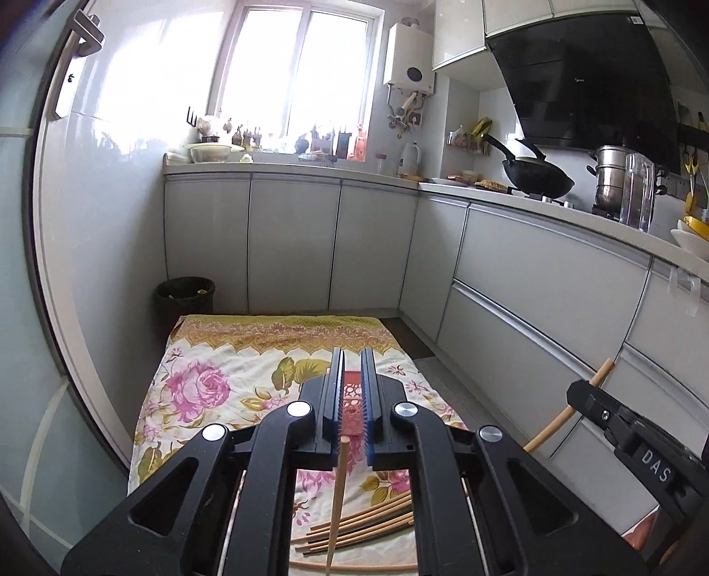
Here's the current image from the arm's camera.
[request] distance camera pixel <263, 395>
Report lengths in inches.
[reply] 19.4 inches
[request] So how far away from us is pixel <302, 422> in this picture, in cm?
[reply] 7.6 centimeters
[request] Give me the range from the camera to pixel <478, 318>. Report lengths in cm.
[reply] 93.8 centimeters
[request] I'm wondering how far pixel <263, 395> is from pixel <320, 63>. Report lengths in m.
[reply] 2.018 meters
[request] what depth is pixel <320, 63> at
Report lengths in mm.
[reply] 1412 millimeters
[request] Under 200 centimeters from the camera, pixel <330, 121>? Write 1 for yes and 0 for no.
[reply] 1
